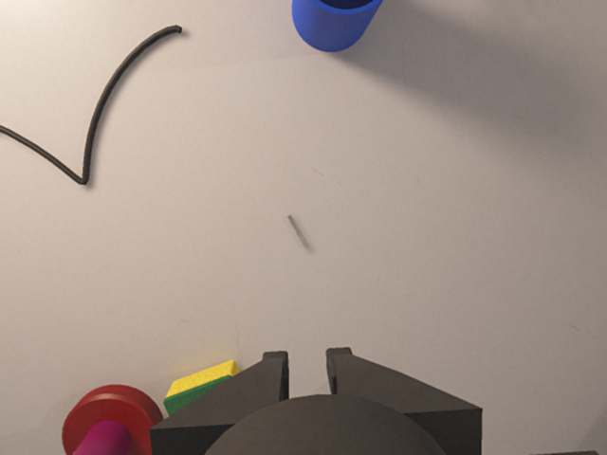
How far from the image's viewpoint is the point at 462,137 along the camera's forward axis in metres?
0.39

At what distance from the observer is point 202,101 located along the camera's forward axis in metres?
0.37

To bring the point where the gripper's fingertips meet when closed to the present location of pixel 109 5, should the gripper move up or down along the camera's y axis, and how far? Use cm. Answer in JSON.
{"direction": "up", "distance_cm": 23.4}

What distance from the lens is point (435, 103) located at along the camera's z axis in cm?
38.2

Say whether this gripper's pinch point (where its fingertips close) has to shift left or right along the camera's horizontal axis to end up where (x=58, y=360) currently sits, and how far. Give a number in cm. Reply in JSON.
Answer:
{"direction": "left", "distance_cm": 23.2}

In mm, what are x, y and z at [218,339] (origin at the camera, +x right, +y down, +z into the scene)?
(-80, 106, 408)

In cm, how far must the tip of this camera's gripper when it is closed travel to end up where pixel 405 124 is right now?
28.3

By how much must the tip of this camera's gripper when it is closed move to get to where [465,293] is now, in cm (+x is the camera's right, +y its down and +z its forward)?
(15.2, 1.4, 25.5)

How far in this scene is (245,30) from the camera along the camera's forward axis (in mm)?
367

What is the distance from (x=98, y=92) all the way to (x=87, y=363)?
249 millimetres

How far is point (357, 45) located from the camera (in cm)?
37.2

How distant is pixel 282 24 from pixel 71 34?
177mm

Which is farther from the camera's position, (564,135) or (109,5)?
(564,135)

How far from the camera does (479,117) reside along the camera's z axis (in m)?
0.39

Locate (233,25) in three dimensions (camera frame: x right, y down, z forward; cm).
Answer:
(-5.9, -17.2, 36.6)

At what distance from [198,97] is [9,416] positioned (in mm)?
352

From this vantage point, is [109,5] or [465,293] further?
[465,293]

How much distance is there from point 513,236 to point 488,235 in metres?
0.02

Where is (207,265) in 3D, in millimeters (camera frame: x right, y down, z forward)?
(-89, 35, 397)

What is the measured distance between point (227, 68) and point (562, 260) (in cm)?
35.6

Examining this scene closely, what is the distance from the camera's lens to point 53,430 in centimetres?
41.6

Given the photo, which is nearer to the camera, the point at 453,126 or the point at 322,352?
the point at 453,126

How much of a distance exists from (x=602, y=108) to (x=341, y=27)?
0.849ft

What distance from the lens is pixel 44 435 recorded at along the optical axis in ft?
1.37

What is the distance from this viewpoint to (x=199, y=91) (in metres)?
0.37
